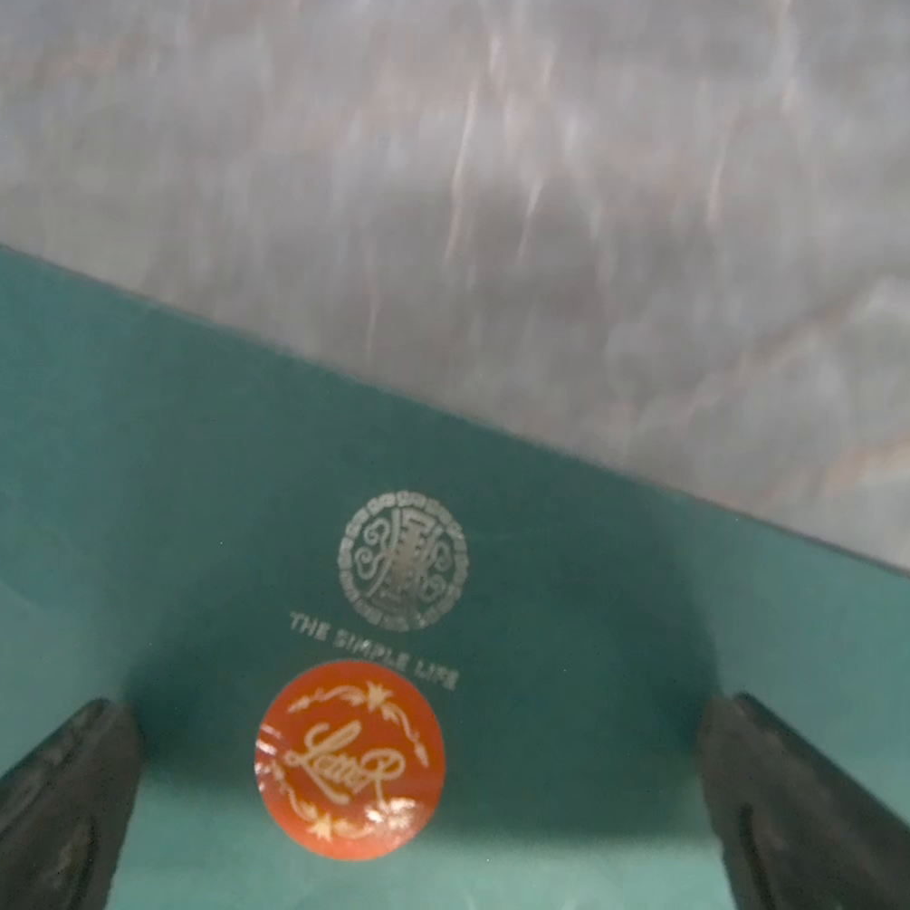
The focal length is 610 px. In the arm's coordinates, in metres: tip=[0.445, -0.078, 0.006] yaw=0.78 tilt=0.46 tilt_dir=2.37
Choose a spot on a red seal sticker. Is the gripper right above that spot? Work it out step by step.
Red seal sticker: pixel (350, 742)
Going straight down, the gripper lands at: (414, 719)
Error right in the picture ≈ -0.010 m
Error up in the picture ≈ -0.001 m
Picture right, in the arm's axes = (cos(yaw), sin(yaw)) = (cos(0.78), sin(0.78)) = (0.711, 0.703)
Picture up, in the arm's axes = (-sin(yaw), cos(yaw)) = (-0.703, 0.711)
Move = error right × picture right + error up × picture up = -0.010 × (0.711, 0.703) + (-0.001) × (-0.703, 0.711) = (-0.006, -0.008) m
Target = tip + move = (0.445, -0.078) + (-0.006, -0.008) = (0.439, -0.086) m
Length of the move = √((-0.006)² + (-0.008)²) = 0.010 m
Lined up (within 0.02 m)? 0.010 < 0.02, so yes
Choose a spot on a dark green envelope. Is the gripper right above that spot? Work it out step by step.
Dark green envelope: pixel (43, 489)
Going straight down, the gripper lands at: (414, 719)
Error right in the picture ≈ -0.058 m
Error up in the picture ≈ 0.034 m
Picture right, in the arm's axes = (cos(yaw), sin(yaw)) = (cos(0.78), sin(0.78)) = (0.711, 0.703)
Picture up, in the arm's axes = (-sin(yaw), cos(yaw)) = (-0.703, 0.711)
Move = error right × picture right + error up × picture up = -0.058 × (0.711, 0.703) + 0.034 × (-0.703, 0.711) = (-0.065, -0.017) m
Target = tip + move = (0.445, -0.078) + (-0.065, -0.017) = (0.380, -0.095) m
Length of the move = √((-0.065)² + (-0.017)²) = 0.067 m
Lined up (within 0.02 m)? 0.067 ≥ 0.02, so no
